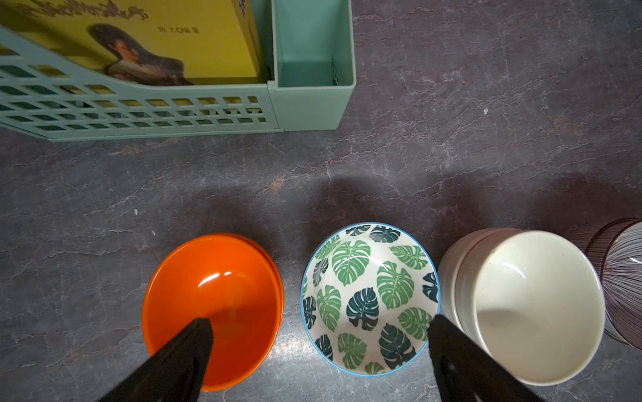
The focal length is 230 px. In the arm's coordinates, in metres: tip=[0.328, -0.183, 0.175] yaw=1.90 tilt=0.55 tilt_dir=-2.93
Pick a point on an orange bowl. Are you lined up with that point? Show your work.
Orange bowl: pixel (217, 279)
Spot straight below the gripper: (310, 272)
Error right in the picture ≈ -0.090 m
Error up in the picture ≈ -0.013 m
Picture right, in the arm's axes = (cos(yaw), sin(yaw)) = (cos(1.90), sin(1.90)) = (-0.323, 0.946)
Picture up, in the arm's axes = (-sin(yaw), cos(yaw)) = (-0.946, -0.323)
Move = error right · picture right + error up · picture up = -0.090 · (-0.323, 0.946) + (-0.013) · (-0.946, -0.323) = (0.041, -0.081) m
Target = tip + move = (0.328, -0.183) + (0.041, -0.081) = (0.369, -0.264) m
Length of the move = √(0.041² + (-0.081)²) = 0.091 m
Lined up (within 0.02 m)? 0.091 ≥ 0.02, so no
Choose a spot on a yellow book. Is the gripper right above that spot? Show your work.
Yellow book: pixel (152, 42)
Spot straight below the gripper: (310, 272)
Error right in the picture ≈ -0.106 m
Error up in the picture ≈ 0.151 m
Picture right, in the arm's axes = (cos(yaw), sin(yaw)) = (cos(1.90), sin(1.90)) = (-0.323, 0.946)
Picture up, in the arm's axes = (-sin(yaw), cos(yaw)) = (-0.946, -0.323)
Move = error right · picture right + error up · picture up = -0.106 · (-0.323, 0.946) + 0.151 · (-0.946, -0.323) = (-0.109, -0.149) m
Target = tip + move = (0.328, -0.183) + (-0.109, -0.149) = (0.219, -0.332) m
Length of the move = √((-0.109)² + (-0.149)²) = 0.185 m
Lined up (within 0.02 m)? 0.185 ≥ 0.02, so no
